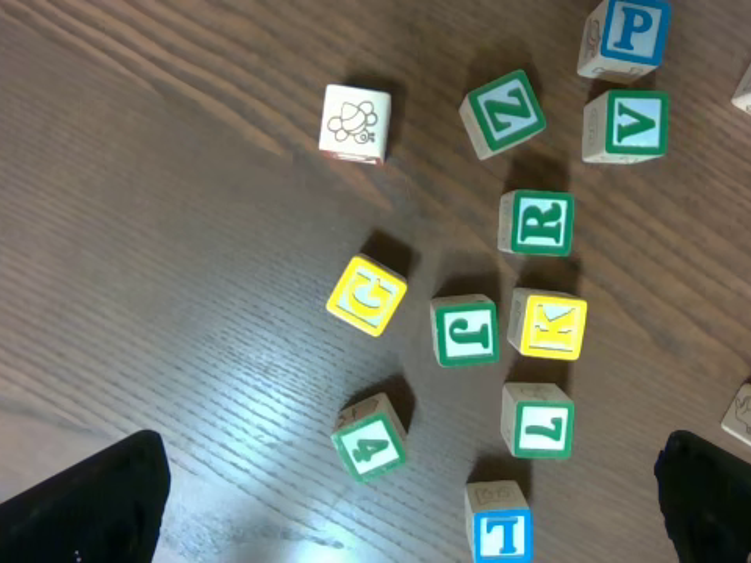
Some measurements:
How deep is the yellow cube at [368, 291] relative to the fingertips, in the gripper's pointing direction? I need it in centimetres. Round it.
15 centimetres ahead.
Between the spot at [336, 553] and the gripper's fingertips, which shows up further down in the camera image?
The spot at [336, 553] is further down in the camera image.
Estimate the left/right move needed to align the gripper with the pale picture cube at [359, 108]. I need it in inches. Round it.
Roughly 1 inch to the left for the pale picture cube at [359, 108].
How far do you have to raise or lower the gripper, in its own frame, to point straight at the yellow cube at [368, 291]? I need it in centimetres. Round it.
The up/down offset of the yellow cube at [368, 291] from the tool axis, in the tool frame, is 4 centimetres down.
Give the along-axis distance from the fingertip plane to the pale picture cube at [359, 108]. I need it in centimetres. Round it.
Around 18 centimetres to go.
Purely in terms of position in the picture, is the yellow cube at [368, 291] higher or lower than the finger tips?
In the picture, the yellow cube at [368, 291] appears higher than the finger tips.
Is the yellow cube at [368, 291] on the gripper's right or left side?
The yellow cube at [368, 291]? left.
